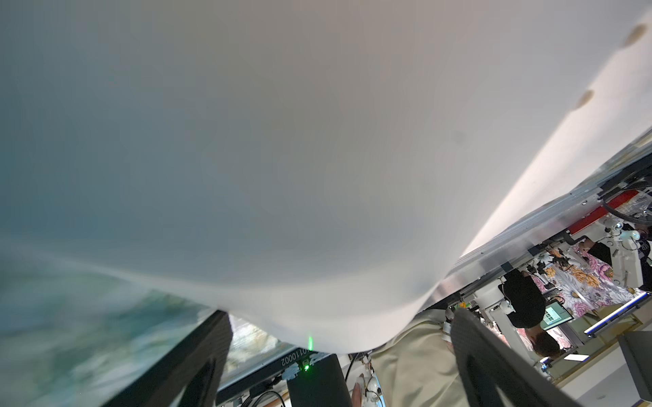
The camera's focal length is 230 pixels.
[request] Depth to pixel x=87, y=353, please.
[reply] About 3.0 inches
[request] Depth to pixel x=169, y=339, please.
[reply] About 3.8 inches
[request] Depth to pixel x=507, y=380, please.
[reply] About 2.5 inches
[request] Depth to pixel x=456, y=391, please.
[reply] About 33.4 inches
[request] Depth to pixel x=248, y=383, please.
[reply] About 9.5 inches
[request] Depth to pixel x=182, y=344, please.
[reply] About 2.9 inches
